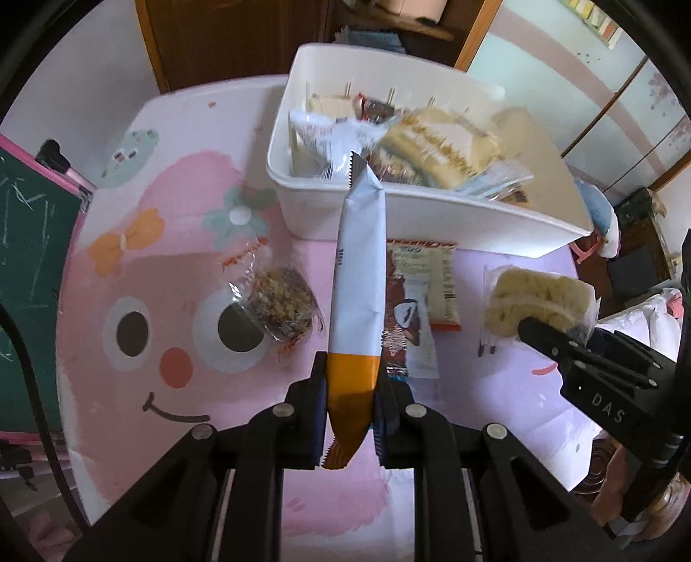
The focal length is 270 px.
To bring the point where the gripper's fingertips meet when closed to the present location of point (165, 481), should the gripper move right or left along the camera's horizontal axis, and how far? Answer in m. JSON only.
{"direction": "left", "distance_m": 0.044}

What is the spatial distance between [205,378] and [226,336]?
0.039 m

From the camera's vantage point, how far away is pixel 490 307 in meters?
0.179

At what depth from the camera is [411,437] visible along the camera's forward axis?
0.220 feet

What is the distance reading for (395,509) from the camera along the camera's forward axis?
17.0 cm

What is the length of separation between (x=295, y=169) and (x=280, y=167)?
0.040m

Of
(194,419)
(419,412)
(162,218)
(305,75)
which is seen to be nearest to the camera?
(419,412)

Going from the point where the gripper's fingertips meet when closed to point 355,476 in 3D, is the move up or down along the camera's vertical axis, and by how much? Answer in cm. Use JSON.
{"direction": "down", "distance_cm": 11.2}

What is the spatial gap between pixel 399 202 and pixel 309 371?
0.140m

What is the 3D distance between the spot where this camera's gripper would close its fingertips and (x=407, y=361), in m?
0.064

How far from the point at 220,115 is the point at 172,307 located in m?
0.264

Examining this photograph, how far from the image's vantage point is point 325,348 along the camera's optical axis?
0.205 meters

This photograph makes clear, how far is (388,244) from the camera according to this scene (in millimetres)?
226

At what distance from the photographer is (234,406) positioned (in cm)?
18.3

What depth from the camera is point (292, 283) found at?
0.619ft

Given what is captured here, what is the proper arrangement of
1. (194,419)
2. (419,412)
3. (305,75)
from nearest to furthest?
1. (419,412)
2. (194,419)
3. (305,75)

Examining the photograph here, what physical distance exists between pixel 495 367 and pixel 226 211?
29.8 centimetres

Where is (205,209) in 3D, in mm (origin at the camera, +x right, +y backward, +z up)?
(-137, -228, 83)

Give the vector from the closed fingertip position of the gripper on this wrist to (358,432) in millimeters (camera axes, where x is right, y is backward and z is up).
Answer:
(6, 38, -18)

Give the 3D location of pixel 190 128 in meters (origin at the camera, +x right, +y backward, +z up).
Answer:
(-0.205, -0.261, 0.221)

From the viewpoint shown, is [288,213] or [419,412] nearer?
[419,412]

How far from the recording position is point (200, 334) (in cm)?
19.5

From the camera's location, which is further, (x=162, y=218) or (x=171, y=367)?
(x=162, y=218)

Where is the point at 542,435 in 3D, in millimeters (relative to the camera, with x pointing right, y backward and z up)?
(220, -201, -158)

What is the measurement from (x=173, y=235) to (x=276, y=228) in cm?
10.5

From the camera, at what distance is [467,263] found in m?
0.245

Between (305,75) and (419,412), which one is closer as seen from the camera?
(419,412)
